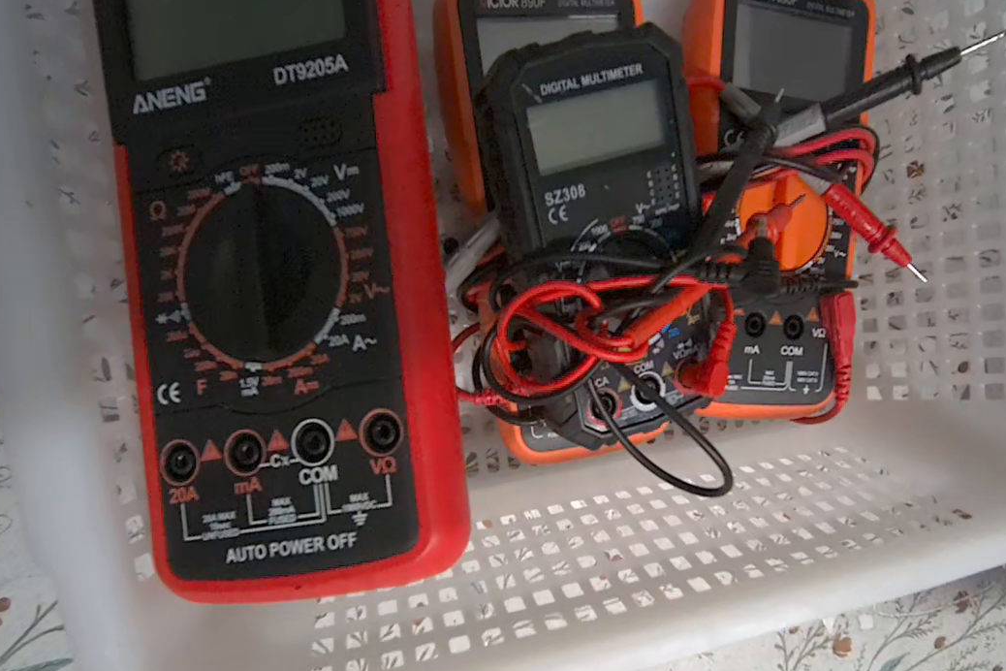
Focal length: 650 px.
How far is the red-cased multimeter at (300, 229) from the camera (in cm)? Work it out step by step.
Physical span: about 8.5 cm
Edges: (125, 249), (435, 214)
Span in pixels = sqrt((435 - 125)^2 + (249 - 214)^2) = 312 px
Depth = focal length * physical span / span in pixels = 650 * 8.5 / 312 = 17.7 cm
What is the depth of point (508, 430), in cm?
25.9
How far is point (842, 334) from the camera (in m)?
0.281
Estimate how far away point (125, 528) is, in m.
0.170
